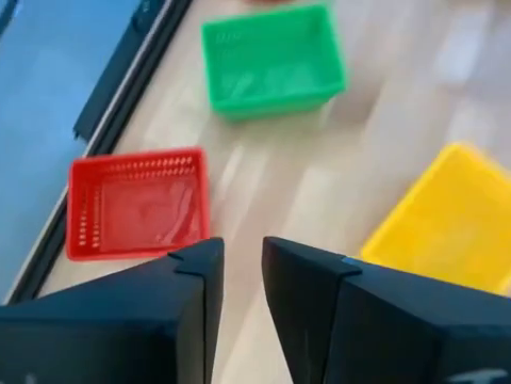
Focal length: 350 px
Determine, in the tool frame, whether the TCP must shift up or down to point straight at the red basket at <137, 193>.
down
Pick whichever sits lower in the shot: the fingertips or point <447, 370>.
point <447, 370>
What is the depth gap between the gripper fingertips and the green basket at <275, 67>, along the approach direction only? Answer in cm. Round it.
approx. 39 centimeters
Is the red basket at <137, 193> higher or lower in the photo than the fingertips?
higher
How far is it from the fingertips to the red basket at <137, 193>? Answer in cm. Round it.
approx. 34 centimeters
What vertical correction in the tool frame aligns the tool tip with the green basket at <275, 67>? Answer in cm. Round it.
6 centimeters up
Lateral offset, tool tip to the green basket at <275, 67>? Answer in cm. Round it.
7 centimeters right
